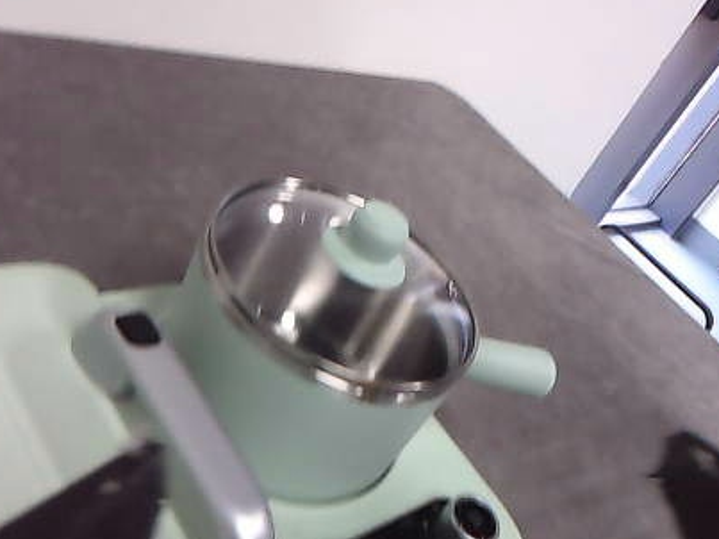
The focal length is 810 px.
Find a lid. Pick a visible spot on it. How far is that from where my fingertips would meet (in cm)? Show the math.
Where the fingertips would meet: pixel (423, 461), depth ≈ 12.3 cm
Lid: pixel (322, 266), depth ≈ 40.9 cm
Forward = object depth - fingertip depth = 40.9 - 12.3 = 28.6 cm
Right of the fingertips ≈ -4.9 cm
Down from the fingertips ≈ -3.0 cm
Total distance = sqrt(forward^2 + right^2 + down^2) = sqrt(28.6^2 + (-4.9)^2 + (-3.0)^2) = 29.2 cm
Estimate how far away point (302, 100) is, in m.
0.905
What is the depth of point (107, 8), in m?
0.768
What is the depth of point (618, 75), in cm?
153.1
